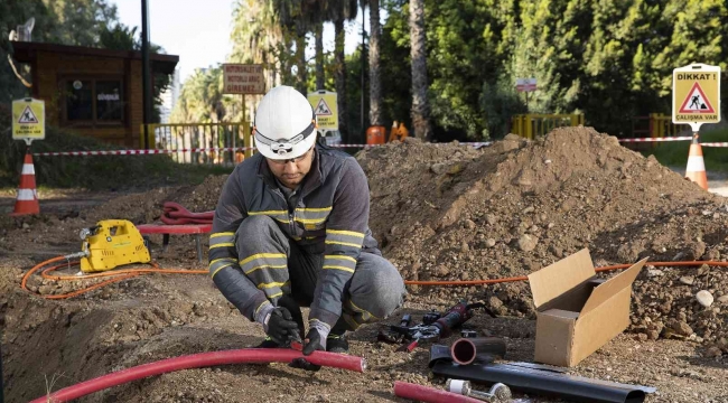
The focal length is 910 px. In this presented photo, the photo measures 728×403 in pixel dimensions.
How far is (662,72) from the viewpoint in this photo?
31.1m

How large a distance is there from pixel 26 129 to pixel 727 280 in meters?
10.8

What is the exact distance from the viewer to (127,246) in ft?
26.9

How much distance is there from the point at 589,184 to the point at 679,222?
1203 millimetres

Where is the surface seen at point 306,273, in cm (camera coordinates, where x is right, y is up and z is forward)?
(-29, -36, 452)

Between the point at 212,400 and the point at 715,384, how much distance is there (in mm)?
2314

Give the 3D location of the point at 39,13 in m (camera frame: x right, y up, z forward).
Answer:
(-12.79, 7.40, 35.81)

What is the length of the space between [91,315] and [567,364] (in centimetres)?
362

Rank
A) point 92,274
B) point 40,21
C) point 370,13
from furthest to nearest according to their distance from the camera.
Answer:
point 40,21, point 370,13, point 92,274

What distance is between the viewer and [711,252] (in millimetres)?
5977

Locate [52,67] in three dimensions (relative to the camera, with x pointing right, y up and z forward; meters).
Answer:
(-8.14, 3.49, 23.69)

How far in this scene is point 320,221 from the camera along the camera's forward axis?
4.27 m

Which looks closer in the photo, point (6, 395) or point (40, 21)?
point (6, 395)

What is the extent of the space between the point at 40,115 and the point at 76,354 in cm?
843

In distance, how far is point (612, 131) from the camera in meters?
32.7

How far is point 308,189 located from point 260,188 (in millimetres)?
246

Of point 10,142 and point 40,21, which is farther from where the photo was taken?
point 40,21

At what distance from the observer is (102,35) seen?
1511 inches

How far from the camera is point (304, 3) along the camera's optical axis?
120 ft

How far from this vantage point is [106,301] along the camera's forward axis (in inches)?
274

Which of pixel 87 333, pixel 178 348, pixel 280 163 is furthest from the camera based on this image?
pixel 87 333

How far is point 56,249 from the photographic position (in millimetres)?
9875

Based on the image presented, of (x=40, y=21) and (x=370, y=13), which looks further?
(x=40, y=21)
